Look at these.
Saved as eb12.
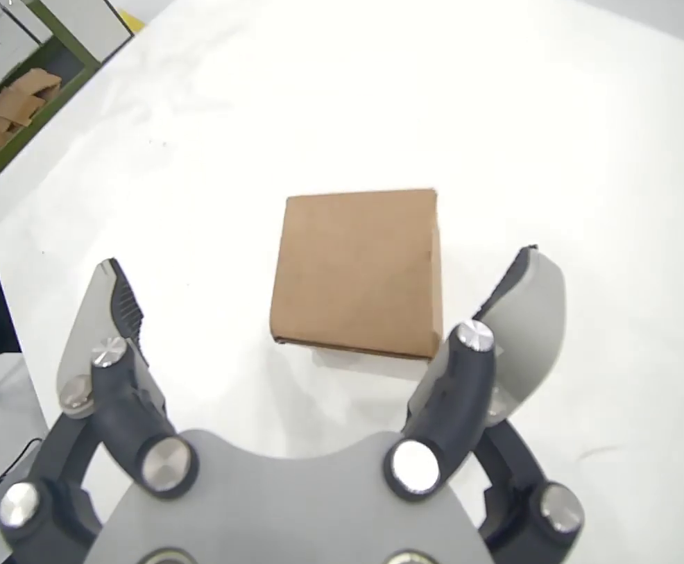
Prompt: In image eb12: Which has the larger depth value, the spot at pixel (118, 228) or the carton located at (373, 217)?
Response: The spot at pixel (118, 228).

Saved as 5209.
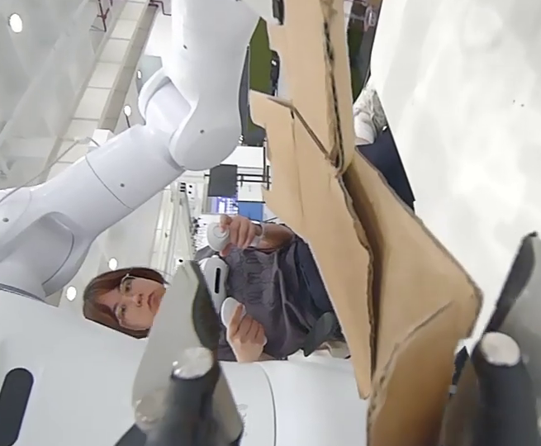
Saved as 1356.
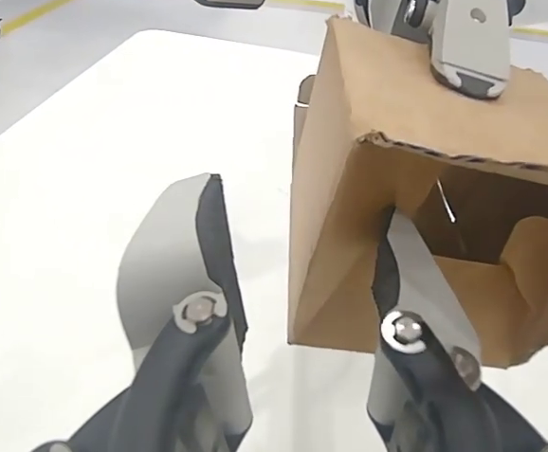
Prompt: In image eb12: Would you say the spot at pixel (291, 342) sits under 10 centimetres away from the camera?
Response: No.

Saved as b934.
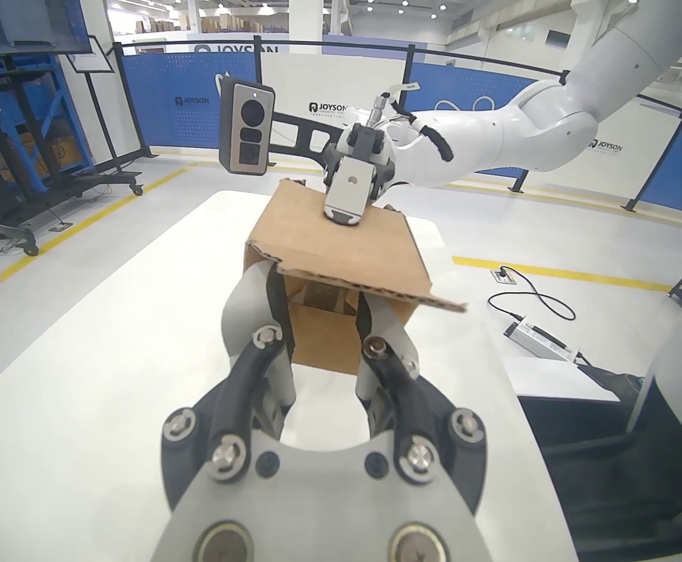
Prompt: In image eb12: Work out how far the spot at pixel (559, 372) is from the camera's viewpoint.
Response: 21.1 centimetres.

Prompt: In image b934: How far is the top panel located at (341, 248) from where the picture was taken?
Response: 11.3 centimetres.

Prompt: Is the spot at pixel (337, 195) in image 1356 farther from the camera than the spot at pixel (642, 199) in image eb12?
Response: No.

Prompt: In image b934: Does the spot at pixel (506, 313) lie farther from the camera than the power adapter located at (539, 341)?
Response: Yes.

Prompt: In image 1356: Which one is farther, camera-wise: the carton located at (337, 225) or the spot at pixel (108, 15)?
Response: The spot at pixel (108, 15).

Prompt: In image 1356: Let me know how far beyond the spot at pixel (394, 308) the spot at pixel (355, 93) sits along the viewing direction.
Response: 2.1 centimetres.

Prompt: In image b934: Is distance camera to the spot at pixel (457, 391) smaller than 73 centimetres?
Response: Yes.

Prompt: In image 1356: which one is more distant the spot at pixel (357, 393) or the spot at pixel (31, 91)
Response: The spot at pixel (31, 91).

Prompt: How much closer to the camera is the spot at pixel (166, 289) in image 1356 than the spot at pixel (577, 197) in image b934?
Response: 269.2 centimetres.

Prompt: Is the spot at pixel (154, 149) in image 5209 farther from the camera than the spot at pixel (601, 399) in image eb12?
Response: Yes.

